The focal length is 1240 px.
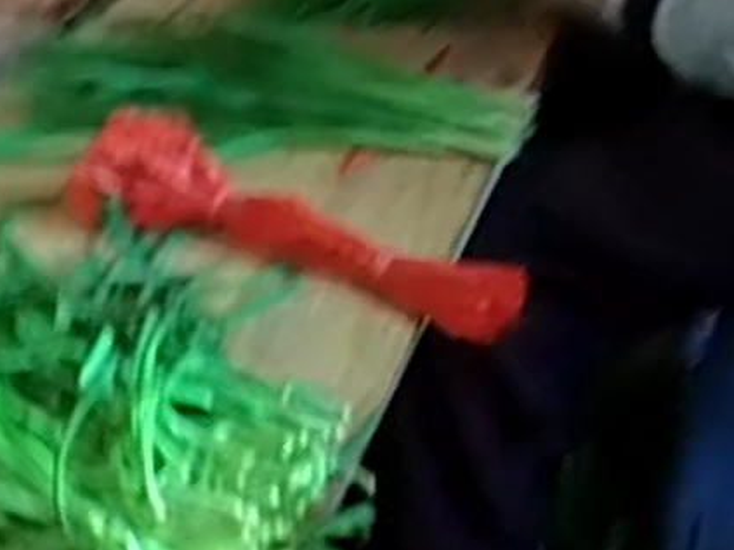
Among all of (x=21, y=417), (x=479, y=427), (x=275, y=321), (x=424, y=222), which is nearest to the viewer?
(x=21, y=417)

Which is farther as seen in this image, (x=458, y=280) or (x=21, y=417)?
(x=458, y=280)

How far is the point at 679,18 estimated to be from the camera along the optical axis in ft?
3.47

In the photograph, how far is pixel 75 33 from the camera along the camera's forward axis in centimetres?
121.8

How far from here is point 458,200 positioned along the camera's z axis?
37.61 inches

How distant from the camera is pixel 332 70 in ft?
3.30

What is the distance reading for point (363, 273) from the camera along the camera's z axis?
826 mm

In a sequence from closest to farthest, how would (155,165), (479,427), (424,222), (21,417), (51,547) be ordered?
(51,547)
(21,417)
(155,165)
(424,222)
(479,427)

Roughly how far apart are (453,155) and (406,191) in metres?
0.05

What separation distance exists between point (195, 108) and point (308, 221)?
0.744ft

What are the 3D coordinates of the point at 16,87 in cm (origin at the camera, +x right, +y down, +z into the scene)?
(-31.9, -17.1, 111.2)

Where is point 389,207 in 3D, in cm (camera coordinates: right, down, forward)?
(1.7, -5.2, 95.4)

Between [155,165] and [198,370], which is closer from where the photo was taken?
[198,370]

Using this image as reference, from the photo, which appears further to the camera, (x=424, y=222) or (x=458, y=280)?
(x=424, y=222)

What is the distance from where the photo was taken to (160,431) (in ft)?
1.71

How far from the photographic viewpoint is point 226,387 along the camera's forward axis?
57.6 cm

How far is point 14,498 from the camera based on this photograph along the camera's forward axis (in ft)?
1.57

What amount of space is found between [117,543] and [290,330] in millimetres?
318

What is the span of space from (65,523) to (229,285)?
1.143 ft

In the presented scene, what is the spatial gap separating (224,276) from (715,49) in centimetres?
49.7

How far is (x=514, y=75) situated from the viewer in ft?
3.63

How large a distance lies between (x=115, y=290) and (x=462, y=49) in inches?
18.24

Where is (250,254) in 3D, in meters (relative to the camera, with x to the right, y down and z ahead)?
(-0.080, -0.014, 0.855)
